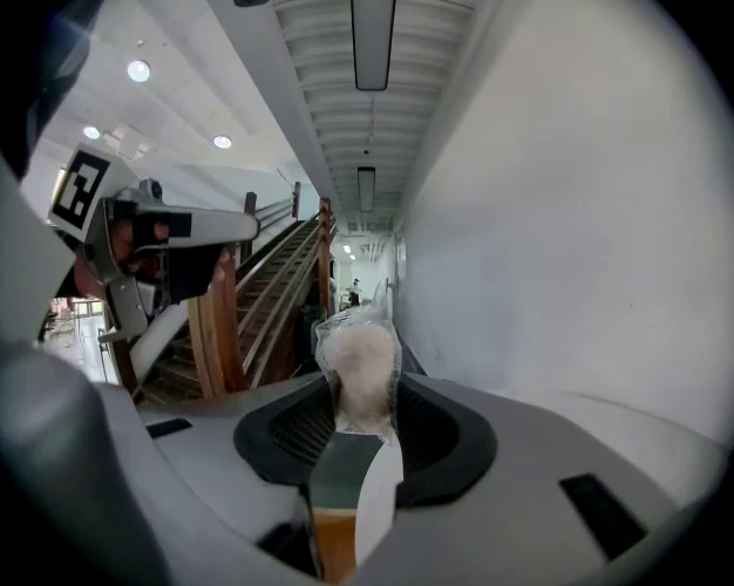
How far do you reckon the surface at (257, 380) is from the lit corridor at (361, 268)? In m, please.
About 3.61 meters.
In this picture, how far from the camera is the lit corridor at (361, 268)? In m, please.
Somewhere near 4.44 meters.
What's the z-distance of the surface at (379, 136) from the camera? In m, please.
Roughly 1.56 meters.
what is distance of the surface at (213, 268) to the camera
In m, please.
Somewhere near 0.14 meters.
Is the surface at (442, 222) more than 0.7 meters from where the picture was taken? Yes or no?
Yes.
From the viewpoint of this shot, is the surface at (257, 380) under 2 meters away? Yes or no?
Yes.
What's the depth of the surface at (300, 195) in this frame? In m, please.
About 4.87 meters from the camera.
